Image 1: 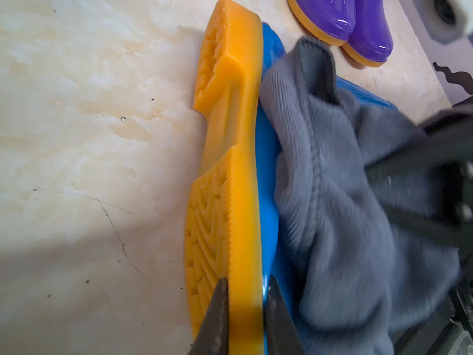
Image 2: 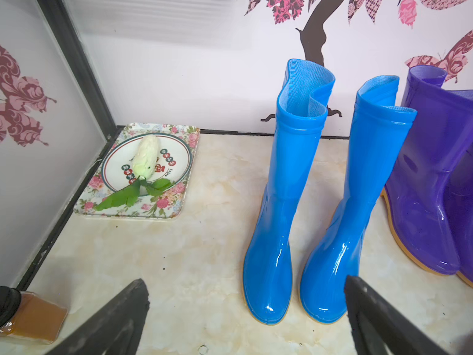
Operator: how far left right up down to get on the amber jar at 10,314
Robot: Left by 26.4 cm / down by 14.8 cm
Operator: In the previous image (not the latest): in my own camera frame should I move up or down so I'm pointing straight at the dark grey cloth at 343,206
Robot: Up
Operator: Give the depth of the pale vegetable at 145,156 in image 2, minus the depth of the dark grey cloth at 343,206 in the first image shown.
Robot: 36.8 cm
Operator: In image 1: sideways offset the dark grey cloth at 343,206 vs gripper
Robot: Right by 4.9 cm
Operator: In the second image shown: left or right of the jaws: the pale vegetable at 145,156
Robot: Left
